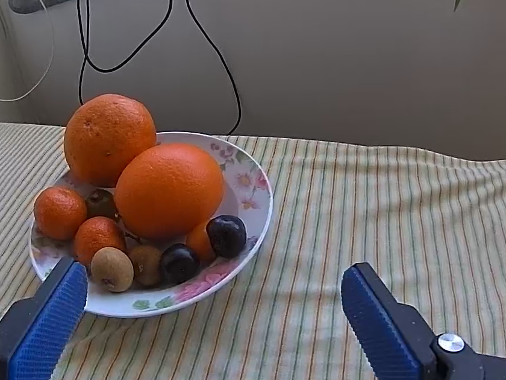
### How wide must the gripper open to fit around the dark round fruit at (227,232)?
Options: 2.2cm | 4.2cm | 1.1cm
2.2cm

### What's the camera depth reading for the flowered white plate at (247,196)?
Options: 25.7cm | 196.1cm | 99.7cm | 50.6cm
25.7cm

